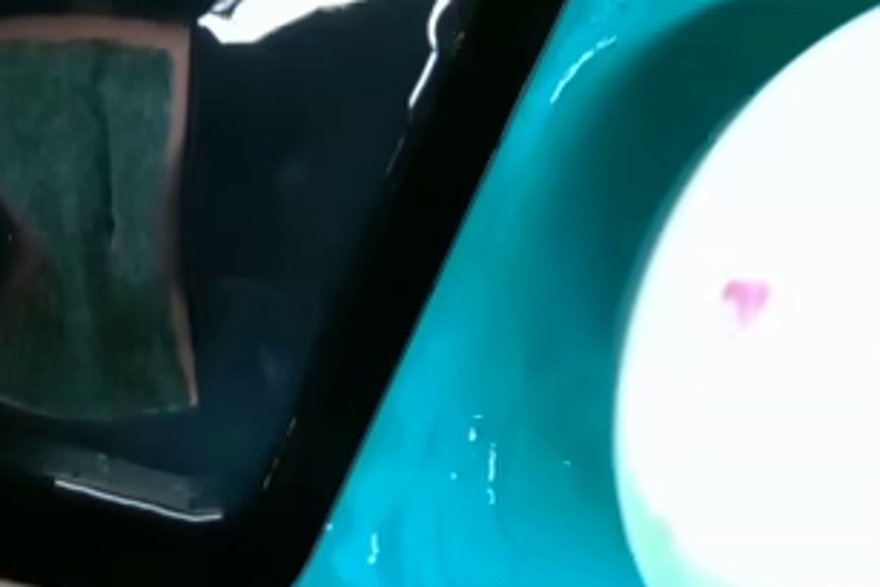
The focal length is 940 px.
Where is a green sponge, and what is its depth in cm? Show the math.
Position in the image: (64, 87)
Edge pixels: (59, 17), (69, 415)
Size in pixels = sqrt((69 - 59)**2 + (415 - 17)**2) = 398 px
Physical size ~ 9.0 cm
Depth = focal length * physical size / size in pixels = 940 * 9.0 / 398 = 21.3 cm
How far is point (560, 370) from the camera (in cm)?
27.1
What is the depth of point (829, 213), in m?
0.250
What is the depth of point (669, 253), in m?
0.233
